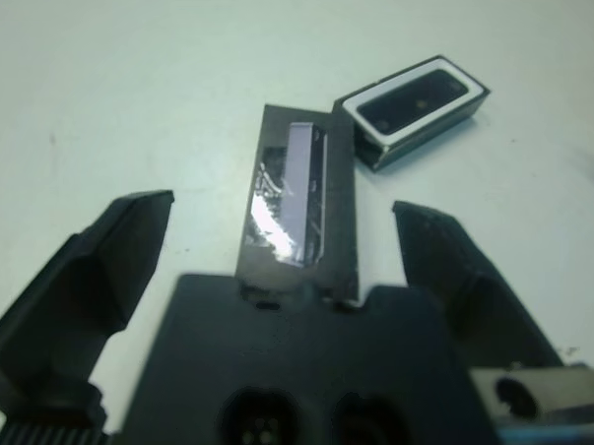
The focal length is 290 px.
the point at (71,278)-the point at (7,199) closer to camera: The point at (71,278).
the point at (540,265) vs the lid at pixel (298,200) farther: The point at (540,265).
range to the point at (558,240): 18 cm.
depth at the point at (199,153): 18 cm.
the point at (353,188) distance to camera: 15 cm.
